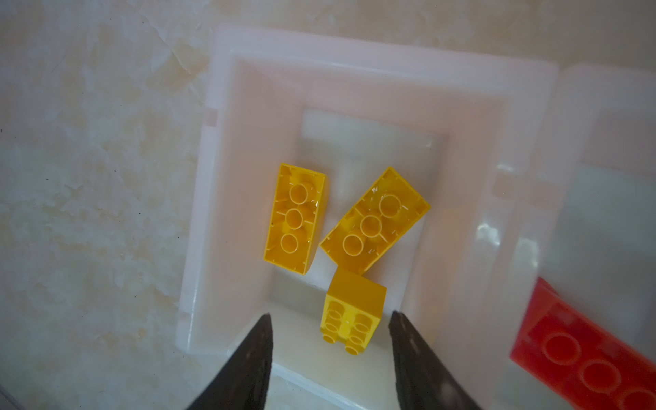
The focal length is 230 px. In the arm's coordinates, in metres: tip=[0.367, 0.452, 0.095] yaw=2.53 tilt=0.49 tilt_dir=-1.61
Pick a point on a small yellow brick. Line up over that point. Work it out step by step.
Small yellow brick: pixel (351, 316)
Spot straight below the gripper: (347, 285)
Error right in the picture ≈ 0.002 m
Error up in the picture ≈ -0.015 m
Picture right, in the arm's axes = (cos(yaw), sin(yaw)) = (cos(2.53), sin(2.53)) = (-0.819, 0.574)
Picture up, in the arm's axes = (-sin(yaw), cos(yaw)) = (-0.574, -0.819)
Move = error right × picture right + error up × picture up = 0.002 × (-0.819, 0.574) + (-0.015) × (-0.574, -0.819) = (0.007, 0.013) m
Target = tip + move = (0.367, 0.452) + (0.007, 0.013) = (0.374, 0.465) m
Distance to move = √(0.007² + 0.013²) = 0.015 m
Lined up already (within 0.02 m)? 0.015 < 0.02, so yes
